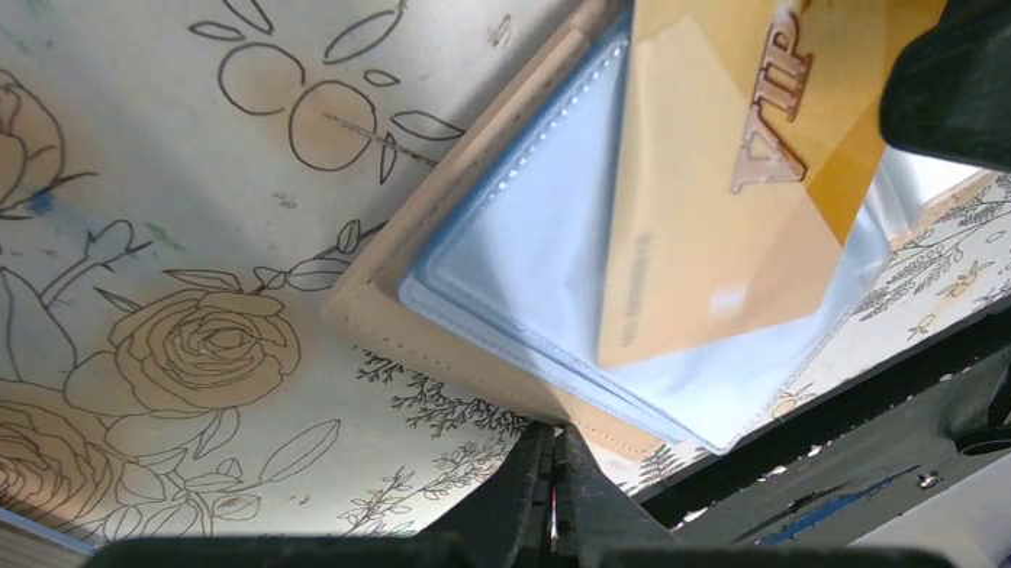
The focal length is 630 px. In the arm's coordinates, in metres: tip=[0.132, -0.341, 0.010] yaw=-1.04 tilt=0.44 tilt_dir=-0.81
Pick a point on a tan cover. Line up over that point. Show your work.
Tan cover: at (388, 329)
Going straight down, the gripper lands at: (549, 430)
Offset right in the picture ≈ -0.031 m
Offset up in the picture ≈ 0.045 m
Picture right, in the arm's axes = (cos(yaw), sin(yaw)) = (cos(-1.04), sin(-1.04)) = (0.506, -0.862)
Picture up, in the arm's axes = (-sin(yaw), cos(yaw)) = (0.862, 0.506)
Move = offset right × picture right + offset up × picture up = -0.031 × (0.506, -0.862) + 0.045 × (0.862, 0.506) = (0.023, 0.049) m
Goal = tip + move = (0.132, -0.341) + (0.023, 0.049) = (0.155, -0.292) m
Length of the move = √(0.023² + 0.049²) = 0.054 m
Already lined up (within 0.02 m)? 0.054 ≥ 0.02, so no
